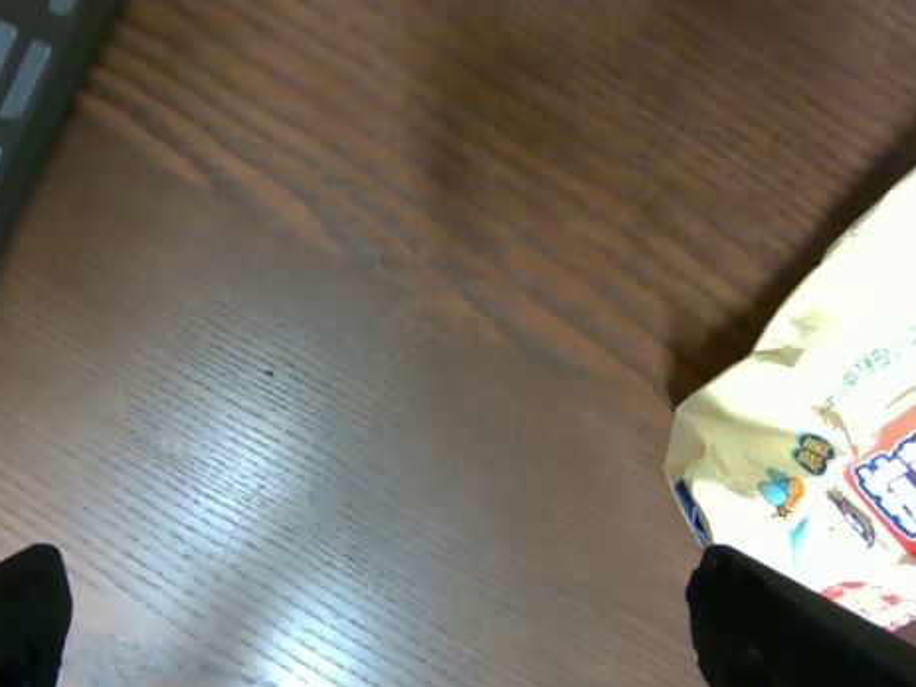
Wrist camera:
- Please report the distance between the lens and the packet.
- 223 millimetres
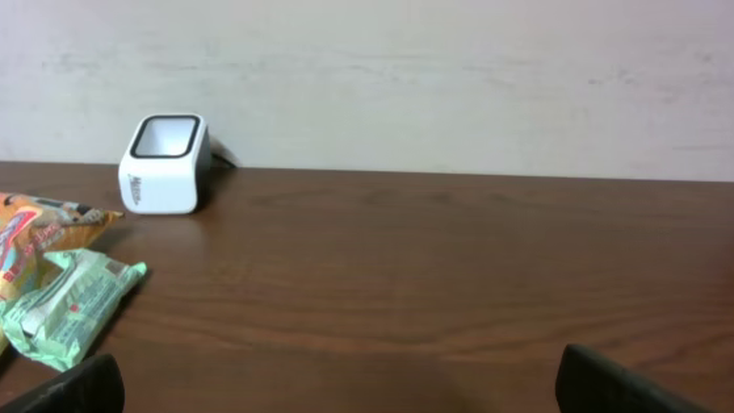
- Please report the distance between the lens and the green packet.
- 300 millimetres
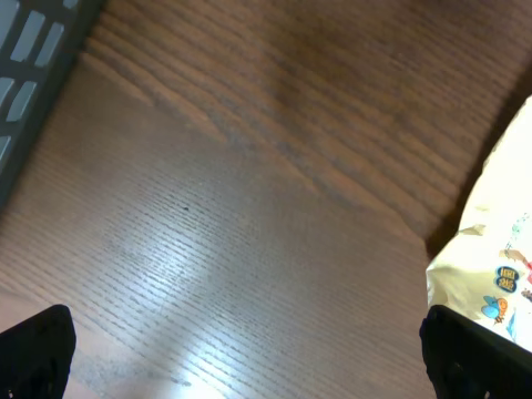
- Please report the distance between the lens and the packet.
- 224 millimetres
